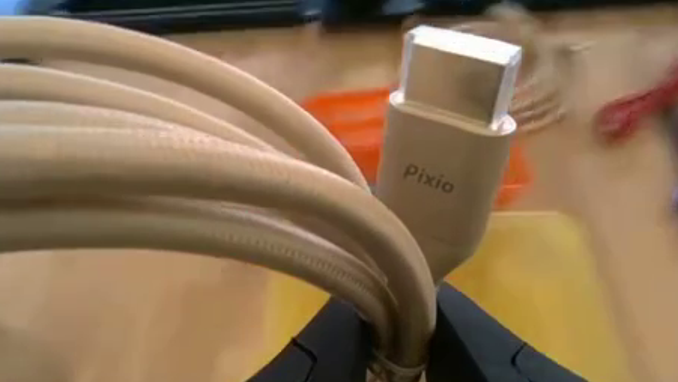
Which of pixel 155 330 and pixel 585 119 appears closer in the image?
pixel 155 330

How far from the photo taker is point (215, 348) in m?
0.32

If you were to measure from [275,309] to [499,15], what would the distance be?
1.282 ft

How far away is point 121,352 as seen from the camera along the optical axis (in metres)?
0.33

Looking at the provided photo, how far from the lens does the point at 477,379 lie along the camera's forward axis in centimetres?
6.5

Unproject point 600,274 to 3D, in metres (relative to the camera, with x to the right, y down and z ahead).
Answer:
(0.189, 0.060, 0.344)

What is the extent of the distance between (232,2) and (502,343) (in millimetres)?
567

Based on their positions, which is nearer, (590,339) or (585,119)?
(590,339)

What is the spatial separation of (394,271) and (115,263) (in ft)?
1.13

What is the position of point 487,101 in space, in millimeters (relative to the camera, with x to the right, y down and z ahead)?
(27, -16, 89)

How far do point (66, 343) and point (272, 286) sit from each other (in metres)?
0.15

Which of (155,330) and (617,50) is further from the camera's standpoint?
(617,50)

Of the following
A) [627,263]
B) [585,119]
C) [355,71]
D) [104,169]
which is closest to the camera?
[104,169]

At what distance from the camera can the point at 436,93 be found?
0.09 metres

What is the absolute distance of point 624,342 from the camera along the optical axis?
1.023 feet

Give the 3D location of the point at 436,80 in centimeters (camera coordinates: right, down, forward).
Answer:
(1.8, -2.0, 9.2)

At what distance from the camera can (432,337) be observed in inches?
3.37

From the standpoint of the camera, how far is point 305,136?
90 mm

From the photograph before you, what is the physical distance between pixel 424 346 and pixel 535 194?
33.7 cm

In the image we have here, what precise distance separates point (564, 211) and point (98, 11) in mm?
538

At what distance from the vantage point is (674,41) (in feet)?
1.66

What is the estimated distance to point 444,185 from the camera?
0.313ft

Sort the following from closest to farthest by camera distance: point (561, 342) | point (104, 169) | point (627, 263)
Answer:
point (104, 169) < point (561, 342) < point (627, 263)
